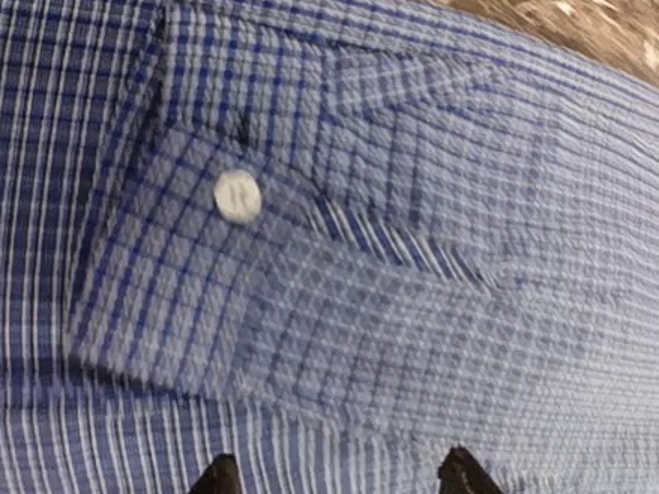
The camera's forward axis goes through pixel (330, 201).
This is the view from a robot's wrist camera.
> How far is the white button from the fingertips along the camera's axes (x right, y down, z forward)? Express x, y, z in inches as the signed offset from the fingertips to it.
(-1.1, -2.2, 2.2)
